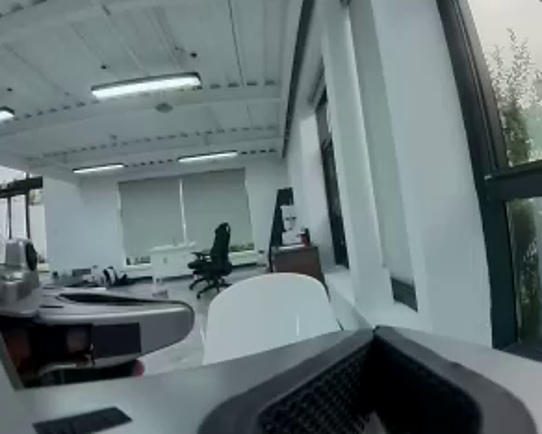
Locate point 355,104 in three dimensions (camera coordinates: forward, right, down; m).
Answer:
(1.647, 0.500, -0.715)

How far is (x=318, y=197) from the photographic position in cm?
335.9

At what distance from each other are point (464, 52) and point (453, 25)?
12.3 centimetres

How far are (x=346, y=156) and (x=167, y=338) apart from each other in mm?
1629

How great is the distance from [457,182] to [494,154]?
0.161 meters

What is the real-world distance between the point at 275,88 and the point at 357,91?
2.236 metres

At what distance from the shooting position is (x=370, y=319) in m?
1.487

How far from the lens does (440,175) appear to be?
744mm

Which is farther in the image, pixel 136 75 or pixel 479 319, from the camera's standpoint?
pixel 136 75

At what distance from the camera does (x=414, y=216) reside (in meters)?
0.765

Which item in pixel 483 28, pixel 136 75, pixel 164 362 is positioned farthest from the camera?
pixel 136 75

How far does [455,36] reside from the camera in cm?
70.9

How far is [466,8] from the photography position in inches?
27.07

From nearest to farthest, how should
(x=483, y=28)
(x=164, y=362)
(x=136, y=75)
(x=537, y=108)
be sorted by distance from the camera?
(x=537, y=108) < (x=483, y=28) < (x=164, y=362) < (x=136, y=75)

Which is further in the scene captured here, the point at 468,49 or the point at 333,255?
the point at 333,255

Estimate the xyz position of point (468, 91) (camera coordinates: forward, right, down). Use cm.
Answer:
(71.1, 62.2, -42.0)

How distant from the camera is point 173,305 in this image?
0.168 metres

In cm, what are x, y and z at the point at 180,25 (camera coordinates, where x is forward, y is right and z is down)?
(234.2, -92.1, -166.7)

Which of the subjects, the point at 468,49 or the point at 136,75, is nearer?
the point at 468,49

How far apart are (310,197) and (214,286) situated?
94.47 inches

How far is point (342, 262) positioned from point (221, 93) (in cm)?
262.1

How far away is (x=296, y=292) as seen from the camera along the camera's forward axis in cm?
173.7

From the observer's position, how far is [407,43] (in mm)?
753
